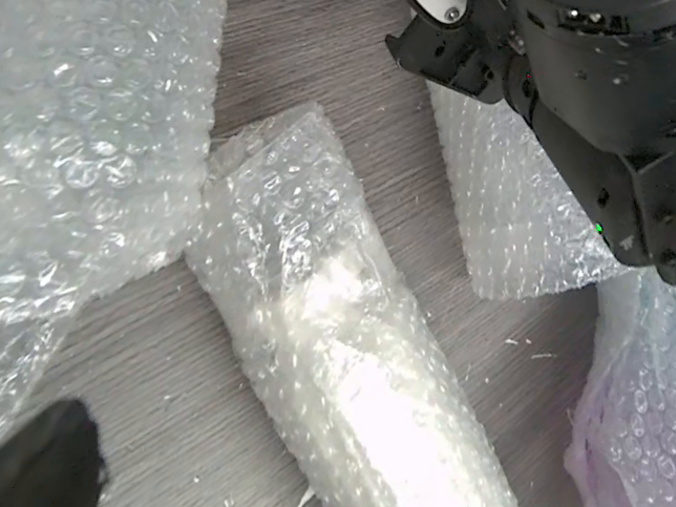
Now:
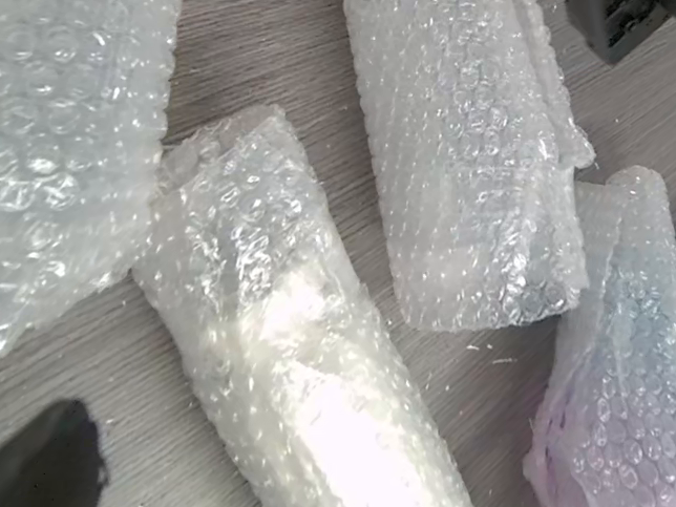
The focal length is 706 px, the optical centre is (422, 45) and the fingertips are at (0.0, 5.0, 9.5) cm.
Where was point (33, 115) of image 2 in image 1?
[95, 103]
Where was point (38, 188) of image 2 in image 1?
[101, 168]
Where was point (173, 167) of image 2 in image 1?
[222, 160]
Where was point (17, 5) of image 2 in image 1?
[81, 7]
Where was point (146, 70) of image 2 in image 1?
[194, 66]
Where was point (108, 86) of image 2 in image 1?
[161, 79]
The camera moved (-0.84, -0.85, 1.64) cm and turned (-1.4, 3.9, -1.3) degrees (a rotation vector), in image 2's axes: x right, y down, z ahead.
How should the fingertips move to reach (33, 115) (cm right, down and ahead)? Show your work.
Match in image 1: (95, 103)
Lens distortion: small
Corrected for the turn = (95, 103) rotated by (1.4, -3.9, 1.3) degrees = (34, 79)
Shift in y = 79 - 115 = -36 px
Pixels from centre = 79 - 45 = 34 px
Depth = (focal length × move down - pixels from centre × move ahead) / shift = (706 × (-0.85) - 34 × 1.64) / (-36) = (-600.1 - 55.76) / (-36) = -655.86 / (-36) = 18.2 cm
Right of the camera = (x - centre x) × depth / focal length = (33 - 422) × 18.2 / 706 = -10.0 cm
Down from the camera = (y - centre y) × depth / focal length = (115 - 45) × 18.2 / 706 = 1.8 cm
Offset = (right, down, depth) - fingertips = (-10.0, 1.8, 18.2) - (0.0, 5.0, 9.5) = (-10.0, -3.2, 8.7) cm
Would closing now pinch that exact spot? no
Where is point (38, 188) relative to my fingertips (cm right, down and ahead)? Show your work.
Match in image 1: (101, 168)
Lens distortion: small
Corrected for the turn = (101, 168) rotated by (1.4, -3.9, 1.3) degrees = (40, 146)
Shift in y = 146 - 188 = -42 px
Pixels from centre = 146 - 45 = 101 px
Depth = (focal length × move down - pixels from centre × move ahead) / shift = (706 × (-0.85) - 101 × 1.64) / (-42) = (-600.1 - 165.64) / (-42) = -765.74 / (-42) = 18.2 cm
Right of the camera ≈ -10.0 cm
Down from the camera ≈ 3.5 cm
Offset = (right, down, depth) - fingertips = (-10.0, 3.5, 18.2) - (0.0, 5.0, 9.5) = (-10.0, -1.5, 8.7) cm
Would closing now pinch that exact spot? no
